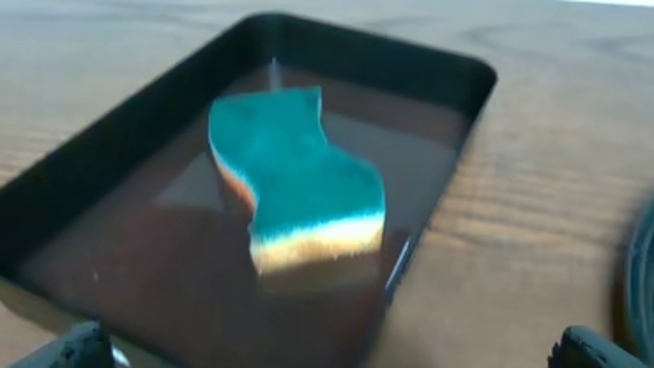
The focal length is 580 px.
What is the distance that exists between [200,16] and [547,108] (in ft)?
1.005

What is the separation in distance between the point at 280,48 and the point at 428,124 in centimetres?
12.9

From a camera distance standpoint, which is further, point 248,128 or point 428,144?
point 428,144

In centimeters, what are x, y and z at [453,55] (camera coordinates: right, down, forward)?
(8.3, -8.4, 37.0)

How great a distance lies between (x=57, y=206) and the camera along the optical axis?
298mm

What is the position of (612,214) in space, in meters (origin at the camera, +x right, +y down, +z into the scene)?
(0.161, 0.017, 0.322)

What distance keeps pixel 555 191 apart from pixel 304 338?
0.578 ft

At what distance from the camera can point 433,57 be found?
1.239ft

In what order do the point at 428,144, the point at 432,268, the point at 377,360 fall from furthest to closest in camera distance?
the point at 428,144, the point at 432,268, the point at 377,360

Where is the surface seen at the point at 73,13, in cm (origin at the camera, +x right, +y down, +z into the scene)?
(-23.0, -15.5, 51.4)

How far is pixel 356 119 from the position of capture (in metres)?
0.383

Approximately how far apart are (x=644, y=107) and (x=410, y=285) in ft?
0.819

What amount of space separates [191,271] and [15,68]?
26.7cm

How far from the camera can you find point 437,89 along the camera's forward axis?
390 millimetres

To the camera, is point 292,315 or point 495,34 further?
point 495,34

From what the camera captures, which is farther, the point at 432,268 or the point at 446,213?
the point at 446,213

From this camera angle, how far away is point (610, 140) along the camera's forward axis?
37.5 centimetres

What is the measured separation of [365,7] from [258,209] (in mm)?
314

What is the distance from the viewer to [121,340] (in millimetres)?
210

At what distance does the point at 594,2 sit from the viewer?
0.547 metres

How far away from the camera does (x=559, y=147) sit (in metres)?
0.369

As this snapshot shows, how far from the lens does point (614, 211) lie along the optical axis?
0.324 m

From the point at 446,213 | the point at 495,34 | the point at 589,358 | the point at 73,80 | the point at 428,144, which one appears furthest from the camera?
the point at 495,34
